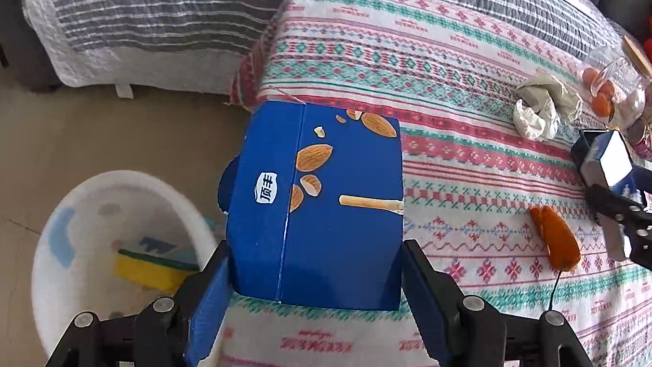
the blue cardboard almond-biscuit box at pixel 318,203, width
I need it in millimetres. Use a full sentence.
To fit around the blue cardboard almond-biscuit box at pixel 318,203, the fingers should spread 71 millimetres.
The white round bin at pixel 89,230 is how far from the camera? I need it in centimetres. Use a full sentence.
Looking through the camera, the white round bin at pixel 89,230 is about 20.9 centimetres away.
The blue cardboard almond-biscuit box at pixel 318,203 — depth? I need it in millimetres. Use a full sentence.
From the lens, the blue cardboard almond-biscuit box at pixel 318,203 is about 117 millimetres away.
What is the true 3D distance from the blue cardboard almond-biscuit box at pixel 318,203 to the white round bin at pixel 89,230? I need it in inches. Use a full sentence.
The blue cardboard almond-biscuit box at pixel 318,203 and the white round bin at pixel 89,230 are 9.4 inches apart.
